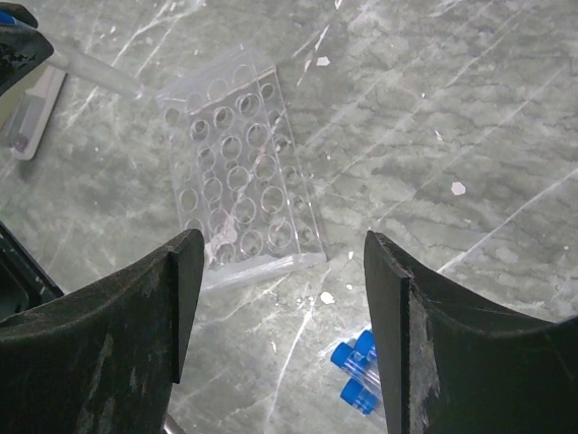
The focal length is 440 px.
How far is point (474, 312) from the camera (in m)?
0.079
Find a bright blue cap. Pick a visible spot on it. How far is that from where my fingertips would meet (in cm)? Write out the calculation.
Where the fingertips would meet: at (283, 243), depth ≈ 14.9 cm
Bright blue cap: at (357, 395), depth ≈ 22.9 cm
Ahead = object depth - fingertip depth = 22.9 - 14.9 = 8.0 cm
Right of the fingertips ≈ 3.5 cm
Down from the fingertips ≈ 9.0 cm
Total distance = √(ahead² + right² + down²) = √(8.0² + 3.5² + 9.0²) = 12.5 cm
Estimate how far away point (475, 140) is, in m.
0.224
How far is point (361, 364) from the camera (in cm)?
23.0
